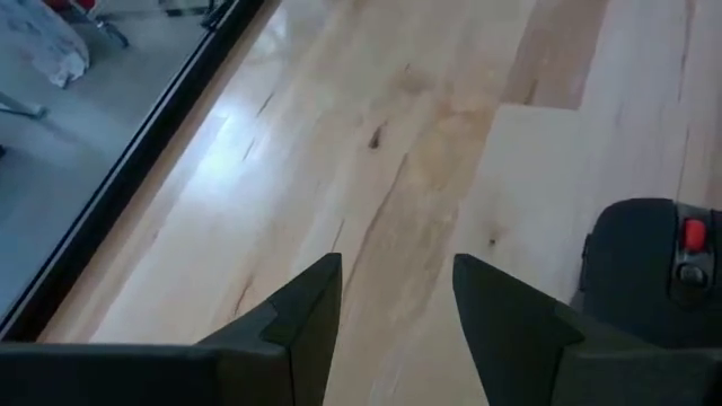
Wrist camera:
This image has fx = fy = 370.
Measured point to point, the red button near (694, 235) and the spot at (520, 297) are 4.2 inches apart.
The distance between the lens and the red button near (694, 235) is 5.2 inches.
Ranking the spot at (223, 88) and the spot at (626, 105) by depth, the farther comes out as the spot at (223, 88).
